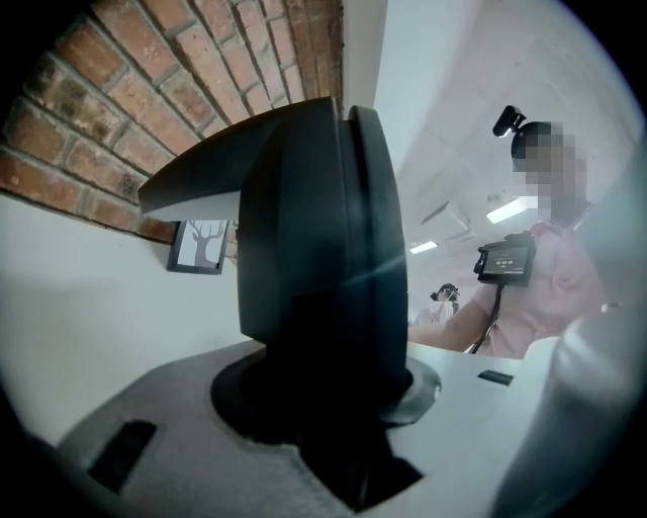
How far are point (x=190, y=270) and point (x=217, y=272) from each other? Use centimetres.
8.8 cm
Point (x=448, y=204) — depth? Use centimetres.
210.7 cm
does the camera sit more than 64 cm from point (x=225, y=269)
no
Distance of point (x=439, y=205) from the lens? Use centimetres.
232.6 cm
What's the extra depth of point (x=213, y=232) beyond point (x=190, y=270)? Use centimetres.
5.7 cm
